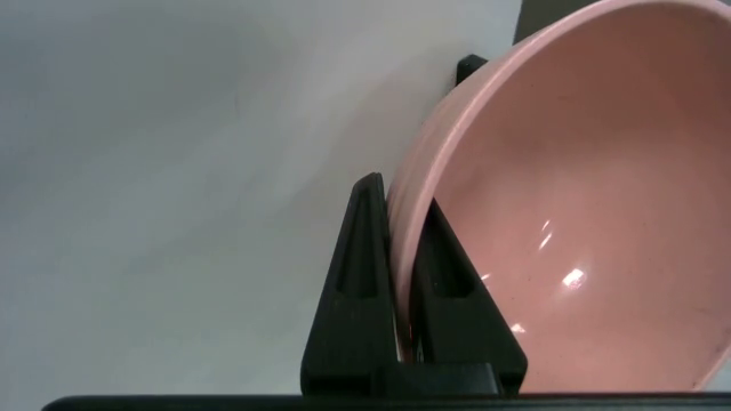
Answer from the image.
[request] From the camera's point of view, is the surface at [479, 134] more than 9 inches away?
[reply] No.
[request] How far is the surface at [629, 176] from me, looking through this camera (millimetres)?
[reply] 148 millimetres.
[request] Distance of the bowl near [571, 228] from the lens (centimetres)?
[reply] 15.8 centimetres.
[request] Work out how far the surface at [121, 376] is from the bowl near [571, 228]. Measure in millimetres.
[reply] 192 millimetres.
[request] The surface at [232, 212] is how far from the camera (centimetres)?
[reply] 13.2 centimetres.
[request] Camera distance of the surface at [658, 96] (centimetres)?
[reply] 12.8 centimetres.
